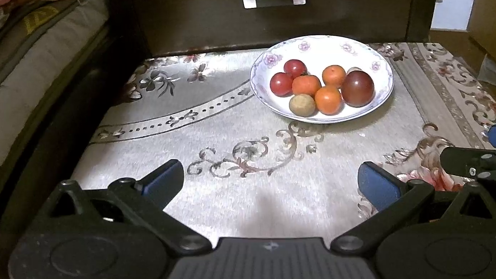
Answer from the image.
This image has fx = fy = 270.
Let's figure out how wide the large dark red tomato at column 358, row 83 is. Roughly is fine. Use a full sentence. The estimated width of the large dark red tomato at column 358, row 83 is 4 cm.
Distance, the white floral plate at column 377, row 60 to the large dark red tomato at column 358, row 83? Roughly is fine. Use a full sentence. From the white floral plate at column 377, row 60 to the large dark red tomato at column 358, row 83 it is 8 cm.
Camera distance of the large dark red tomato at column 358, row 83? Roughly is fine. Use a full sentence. The camera sees the large dark red tomato at column 358, row 83 at a depth of 29 cm.
